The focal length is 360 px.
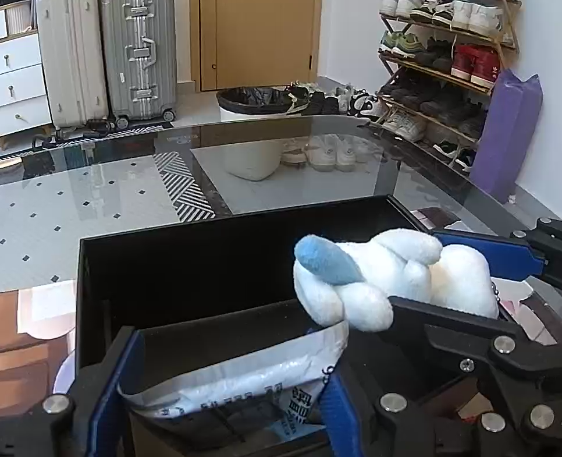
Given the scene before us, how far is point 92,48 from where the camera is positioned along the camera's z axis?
133.4 centimetres

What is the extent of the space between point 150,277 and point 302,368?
105 mm

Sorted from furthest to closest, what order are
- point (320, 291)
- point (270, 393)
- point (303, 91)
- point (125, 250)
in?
1. point (303, 91)
2. point (125, 250)
3. point (320, 291)
4. point (270, 393)

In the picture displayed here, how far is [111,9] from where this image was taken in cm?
127.0

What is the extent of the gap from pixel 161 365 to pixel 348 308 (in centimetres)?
11.1

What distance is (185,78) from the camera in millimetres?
2124

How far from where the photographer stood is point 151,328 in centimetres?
18.4

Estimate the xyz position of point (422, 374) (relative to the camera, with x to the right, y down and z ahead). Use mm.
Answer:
(78, 75, 169)

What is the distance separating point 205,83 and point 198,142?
197.0 centimetres

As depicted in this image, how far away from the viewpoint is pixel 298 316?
8.20 inches

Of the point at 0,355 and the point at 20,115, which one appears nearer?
the point at 0,355

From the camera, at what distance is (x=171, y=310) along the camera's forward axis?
18.3 cm

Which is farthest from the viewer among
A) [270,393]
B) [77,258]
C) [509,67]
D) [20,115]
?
[20,115]

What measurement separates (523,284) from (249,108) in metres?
0.961

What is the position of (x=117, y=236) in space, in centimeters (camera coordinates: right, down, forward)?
(-7.5, 0.3, 15.2)

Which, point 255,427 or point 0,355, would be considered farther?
point 0,355

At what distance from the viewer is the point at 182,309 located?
186 mm

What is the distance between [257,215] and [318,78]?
2.627m

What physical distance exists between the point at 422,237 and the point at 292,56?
256.4 centimetres

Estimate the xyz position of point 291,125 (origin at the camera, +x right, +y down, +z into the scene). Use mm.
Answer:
(19, -163, 553)

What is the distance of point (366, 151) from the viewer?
0.511 meters

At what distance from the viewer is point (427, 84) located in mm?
1572

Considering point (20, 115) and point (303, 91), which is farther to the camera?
point (303, 91)
